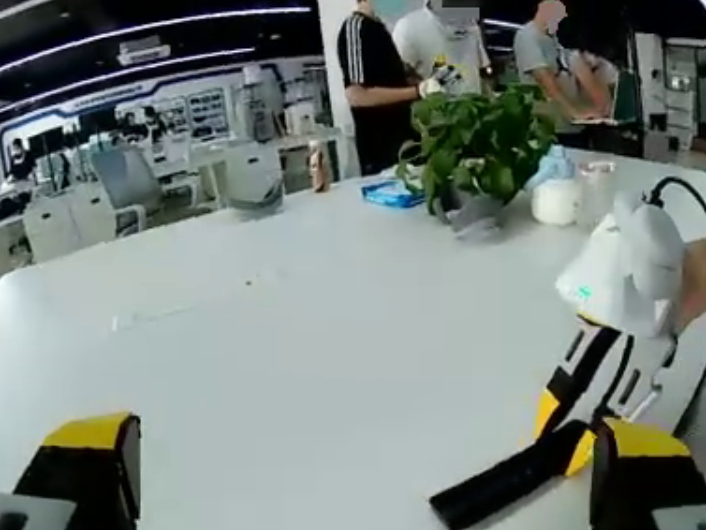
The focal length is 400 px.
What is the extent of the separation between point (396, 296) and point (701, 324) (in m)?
0.44

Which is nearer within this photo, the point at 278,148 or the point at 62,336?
the point at 62,336

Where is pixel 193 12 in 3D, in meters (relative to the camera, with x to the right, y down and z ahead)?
(-2.138, -3.256, 4.108)

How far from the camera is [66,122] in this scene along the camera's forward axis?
4119 millimetres

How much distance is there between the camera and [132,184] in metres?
2.24

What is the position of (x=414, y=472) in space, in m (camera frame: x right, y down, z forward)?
(0.048, 0.168, 0.285)

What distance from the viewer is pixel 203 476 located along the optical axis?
0.962 feet

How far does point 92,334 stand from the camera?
0.54 metres

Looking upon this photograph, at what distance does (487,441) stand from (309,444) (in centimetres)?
15.5

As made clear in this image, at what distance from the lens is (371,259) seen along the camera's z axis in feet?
2.30

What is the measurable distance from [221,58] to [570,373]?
224.79 inches

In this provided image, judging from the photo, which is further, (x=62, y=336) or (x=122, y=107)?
(x=122, y=107)

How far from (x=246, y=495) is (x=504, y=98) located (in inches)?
32.49

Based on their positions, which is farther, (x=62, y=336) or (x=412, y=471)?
(x=62, y=336)

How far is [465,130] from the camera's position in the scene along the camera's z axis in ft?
2.45

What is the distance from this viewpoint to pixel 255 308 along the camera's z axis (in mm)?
576

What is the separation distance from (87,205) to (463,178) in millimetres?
2589

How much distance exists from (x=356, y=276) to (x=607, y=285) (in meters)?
0.47

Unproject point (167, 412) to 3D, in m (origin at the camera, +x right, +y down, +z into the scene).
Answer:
(-0.199, 0.160, 0.371)

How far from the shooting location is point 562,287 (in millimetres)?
220

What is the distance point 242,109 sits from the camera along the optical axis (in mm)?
3525

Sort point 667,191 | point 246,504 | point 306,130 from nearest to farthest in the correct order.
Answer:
1. point 246,504
2. point 667,191
3. point 306,130

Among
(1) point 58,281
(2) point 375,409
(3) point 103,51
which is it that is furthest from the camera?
(3) point 103,51
